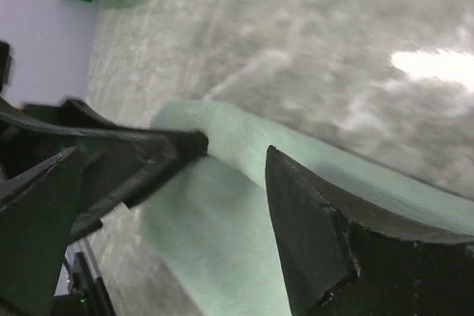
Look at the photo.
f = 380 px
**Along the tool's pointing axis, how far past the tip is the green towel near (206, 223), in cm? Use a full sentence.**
The along-axis distance from the fingertips to the green towel near (206, 223) works out to 2.0 centimeters.

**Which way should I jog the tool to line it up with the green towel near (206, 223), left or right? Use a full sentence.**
To center on the green towel near (206, 223), the arm must translate right.

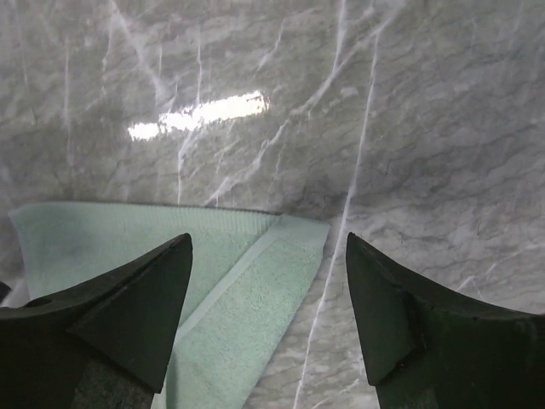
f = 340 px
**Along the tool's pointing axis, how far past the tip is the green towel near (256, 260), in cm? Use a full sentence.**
The along-axis distance from the fingertips to the green towel near (256, 260) works out to 3.1 centimeters.

